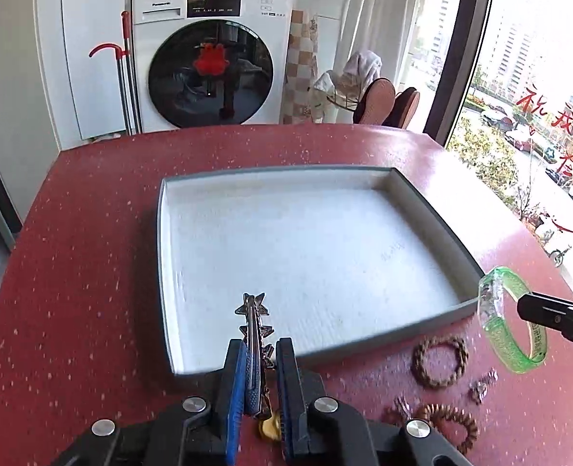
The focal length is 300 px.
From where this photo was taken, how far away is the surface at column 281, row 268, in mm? 263 mm
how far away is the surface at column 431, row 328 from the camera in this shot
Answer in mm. 232 mm
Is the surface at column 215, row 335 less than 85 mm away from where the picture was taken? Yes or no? No
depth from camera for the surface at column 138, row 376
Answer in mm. 175 mm
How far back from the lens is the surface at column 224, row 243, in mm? 276 mm
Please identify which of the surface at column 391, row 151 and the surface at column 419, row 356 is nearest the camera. The surface at column 419, row 356
